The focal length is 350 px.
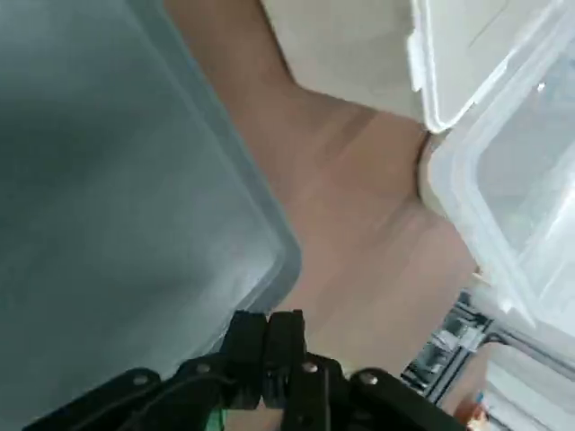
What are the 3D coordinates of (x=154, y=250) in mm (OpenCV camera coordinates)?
(-81, 18, 205)

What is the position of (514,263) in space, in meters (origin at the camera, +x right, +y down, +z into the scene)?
(0.134, 0.027, 0.206)

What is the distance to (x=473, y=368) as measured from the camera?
1.12 metres

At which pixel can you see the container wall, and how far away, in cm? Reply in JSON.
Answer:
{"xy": [350, 49], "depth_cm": 16.3}

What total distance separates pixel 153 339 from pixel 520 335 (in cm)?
118.3

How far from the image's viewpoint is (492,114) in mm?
187

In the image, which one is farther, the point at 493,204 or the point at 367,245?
the point at 367,245

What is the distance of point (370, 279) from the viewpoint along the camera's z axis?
421mm

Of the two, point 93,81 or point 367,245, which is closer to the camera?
point 93,81

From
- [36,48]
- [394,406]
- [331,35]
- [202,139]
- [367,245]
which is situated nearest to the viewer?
[394,406]

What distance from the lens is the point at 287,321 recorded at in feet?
0.44

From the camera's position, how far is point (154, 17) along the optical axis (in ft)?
0.51

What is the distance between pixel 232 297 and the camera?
0.26 meters

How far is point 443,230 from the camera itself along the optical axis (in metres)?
0.52

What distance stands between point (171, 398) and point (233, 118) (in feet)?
0.55

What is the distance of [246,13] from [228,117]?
0.192 ft

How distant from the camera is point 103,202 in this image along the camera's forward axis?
17.6 centimetres

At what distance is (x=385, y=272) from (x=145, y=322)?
0.31 m
